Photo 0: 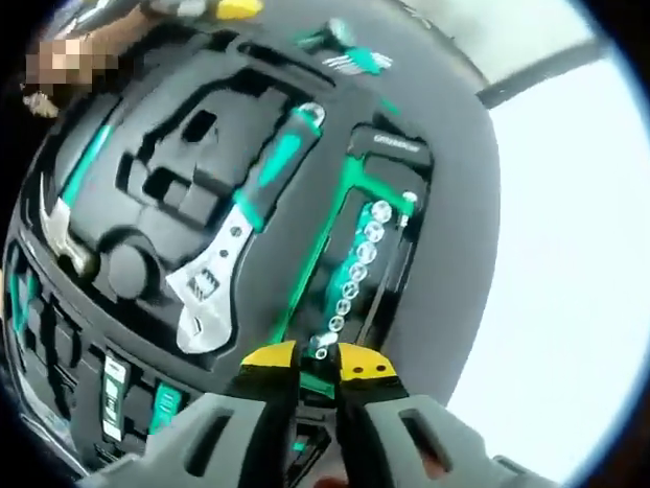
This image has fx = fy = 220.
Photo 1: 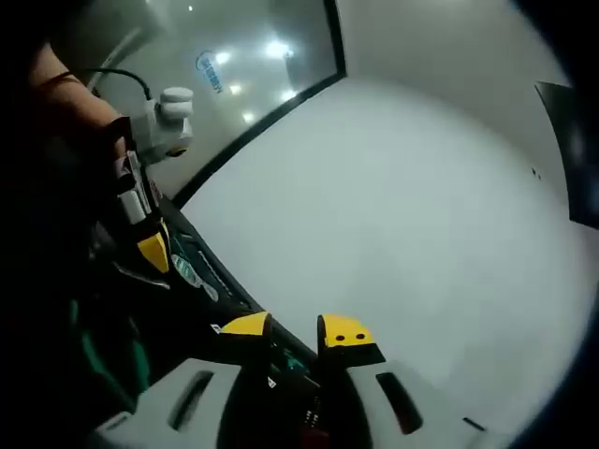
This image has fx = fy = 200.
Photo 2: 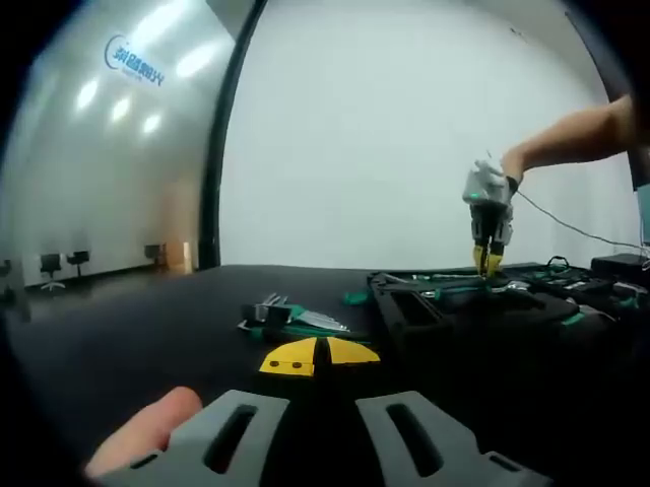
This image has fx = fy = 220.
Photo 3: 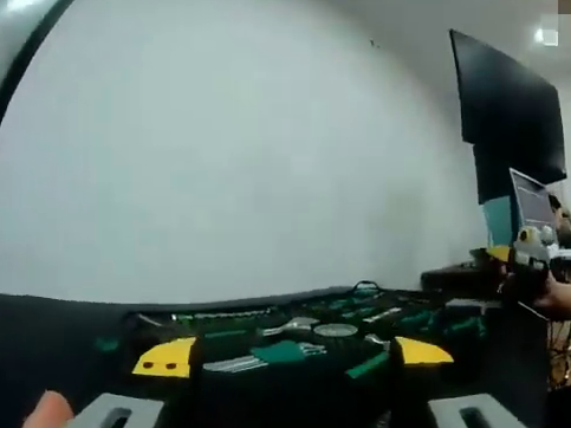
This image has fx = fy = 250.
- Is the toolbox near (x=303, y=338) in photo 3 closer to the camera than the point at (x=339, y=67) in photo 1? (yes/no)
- Yes.
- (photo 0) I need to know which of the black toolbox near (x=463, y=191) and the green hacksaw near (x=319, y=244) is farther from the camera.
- The black toolbox.
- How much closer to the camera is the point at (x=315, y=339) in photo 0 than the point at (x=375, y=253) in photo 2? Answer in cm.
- 48.8 cm.
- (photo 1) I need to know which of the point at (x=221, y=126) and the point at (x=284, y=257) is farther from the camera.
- The point at (x=221, y=126).
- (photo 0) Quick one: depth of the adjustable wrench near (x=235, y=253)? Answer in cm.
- 12.6 cm.
